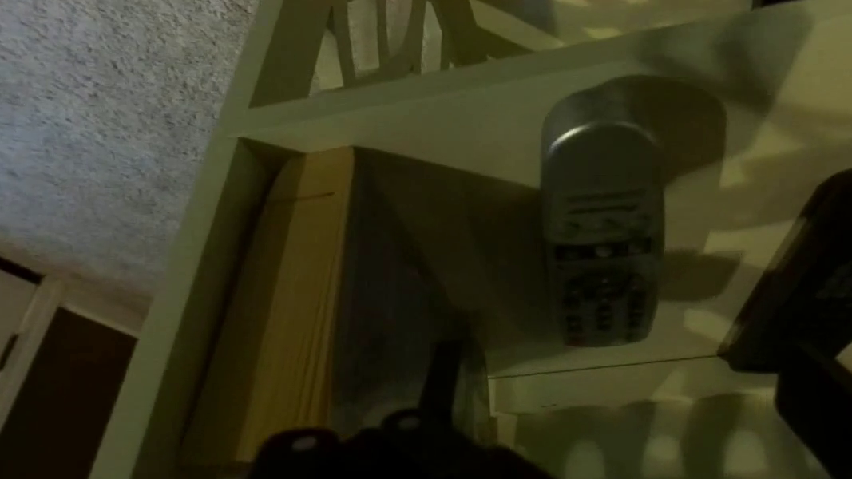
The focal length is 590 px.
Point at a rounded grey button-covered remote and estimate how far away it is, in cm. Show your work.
Pixel: (602, 219)
Edges: (542, 216), (663, 216)
Size in the image = 663 - 542 = 121 px
Real size ≈ 4.1 cm
Depth = focal length * real size / size in the image = 590 * 4.1 / 121 = 20.0 cm
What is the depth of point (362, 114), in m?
0.19
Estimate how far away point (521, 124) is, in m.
0.19
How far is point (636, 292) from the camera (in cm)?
24.1
